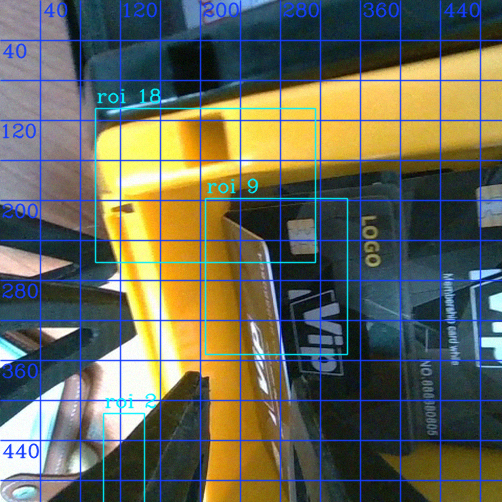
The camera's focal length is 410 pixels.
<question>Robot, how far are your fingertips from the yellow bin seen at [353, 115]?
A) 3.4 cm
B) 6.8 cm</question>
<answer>B)</answer>
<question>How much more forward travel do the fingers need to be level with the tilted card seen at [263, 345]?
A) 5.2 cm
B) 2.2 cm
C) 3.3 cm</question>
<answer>B)</answer>
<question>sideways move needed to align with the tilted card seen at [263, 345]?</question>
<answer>0.3 cm right</answer>
